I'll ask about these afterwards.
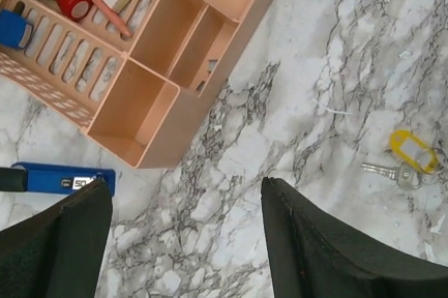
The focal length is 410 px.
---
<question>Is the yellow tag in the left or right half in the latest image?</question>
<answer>right</answer>
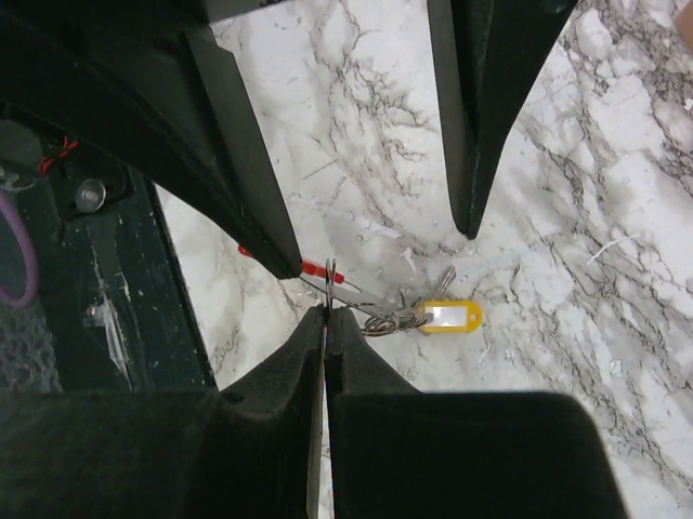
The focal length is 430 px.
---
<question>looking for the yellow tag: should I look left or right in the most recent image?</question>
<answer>right</answer>
